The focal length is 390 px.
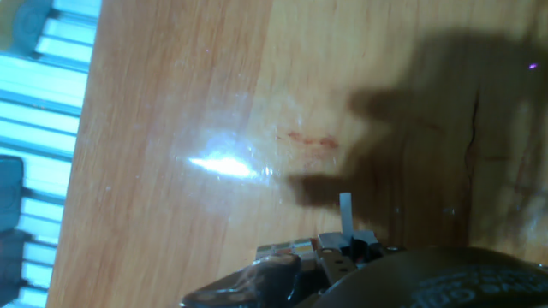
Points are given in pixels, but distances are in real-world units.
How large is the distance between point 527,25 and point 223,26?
0.979 ft

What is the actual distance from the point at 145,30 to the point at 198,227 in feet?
0.662

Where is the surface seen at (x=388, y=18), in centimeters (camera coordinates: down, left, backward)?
(-13.5, -10.6, -37.9)

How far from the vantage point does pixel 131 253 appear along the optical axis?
0.394 meters

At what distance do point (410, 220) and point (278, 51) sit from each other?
21.4 cm

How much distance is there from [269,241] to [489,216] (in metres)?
0.222

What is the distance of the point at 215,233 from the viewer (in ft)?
1.289

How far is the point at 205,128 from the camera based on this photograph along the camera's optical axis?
0.387 meters

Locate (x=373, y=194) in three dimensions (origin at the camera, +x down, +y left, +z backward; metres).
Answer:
(0.038, -0.095, -0.390)

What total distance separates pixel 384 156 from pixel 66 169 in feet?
1.050

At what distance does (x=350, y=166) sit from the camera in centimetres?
38.8

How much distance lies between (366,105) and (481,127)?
11.6 cm

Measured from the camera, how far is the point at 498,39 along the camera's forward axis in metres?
0.380

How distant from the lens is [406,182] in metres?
0.389

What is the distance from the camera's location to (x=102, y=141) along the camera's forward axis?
389 millimetres

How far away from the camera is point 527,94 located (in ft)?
1.257

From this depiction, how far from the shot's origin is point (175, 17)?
38.1cm

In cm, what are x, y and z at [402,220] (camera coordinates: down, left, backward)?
(6.4, -12.3, -39.1)
